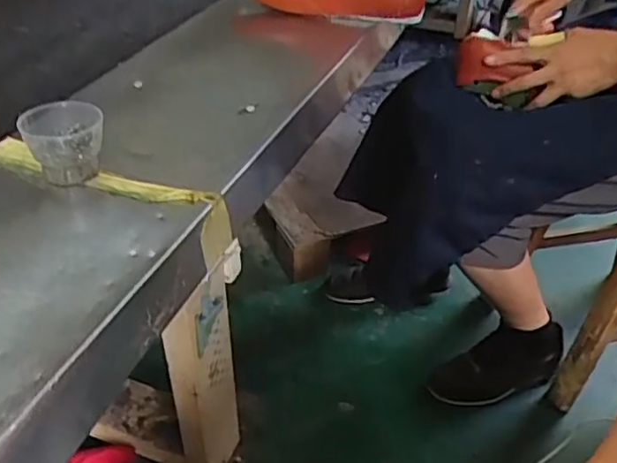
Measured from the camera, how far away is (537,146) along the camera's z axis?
0.927 meters

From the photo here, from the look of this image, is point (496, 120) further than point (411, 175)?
No

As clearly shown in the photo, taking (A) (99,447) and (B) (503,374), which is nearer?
(A) (99,447)

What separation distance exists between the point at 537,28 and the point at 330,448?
2.620ft

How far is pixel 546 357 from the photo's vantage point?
1.210m

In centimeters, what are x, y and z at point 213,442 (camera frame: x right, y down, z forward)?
(-14.6, 32.3, 98.6)

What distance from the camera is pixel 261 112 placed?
0.654 metres

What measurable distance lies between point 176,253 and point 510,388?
3.036 ft

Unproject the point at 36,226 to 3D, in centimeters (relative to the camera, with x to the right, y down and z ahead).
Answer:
(-20.6, -0.4, 48.5)

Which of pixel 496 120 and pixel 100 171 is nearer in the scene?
pixel 100 171

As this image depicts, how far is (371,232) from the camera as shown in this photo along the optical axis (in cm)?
139.5

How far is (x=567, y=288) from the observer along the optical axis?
4.753ft

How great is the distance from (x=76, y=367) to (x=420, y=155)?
755mm

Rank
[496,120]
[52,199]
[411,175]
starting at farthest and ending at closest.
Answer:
[411,175], [496,120], [52,199]

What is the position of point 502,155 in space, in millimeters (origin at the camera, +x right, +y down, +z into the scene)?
(281, -109, 932)

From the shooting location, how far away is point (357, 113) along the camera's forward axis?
181.3 centimetres

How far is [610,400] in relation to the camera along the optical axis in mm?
1245

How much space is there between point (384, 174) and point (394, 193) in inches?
2.00

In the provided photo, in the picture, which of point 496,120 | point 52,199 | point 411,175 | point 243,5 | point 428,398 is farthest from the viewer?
point 428,398

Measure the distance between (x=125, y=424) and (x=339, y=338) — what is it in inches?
18.66

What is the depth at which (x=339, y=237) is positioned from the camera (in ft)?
4.635

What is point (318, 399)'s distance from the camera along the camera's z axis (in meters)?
1.216

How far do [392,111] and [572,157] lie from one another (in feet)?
0.930
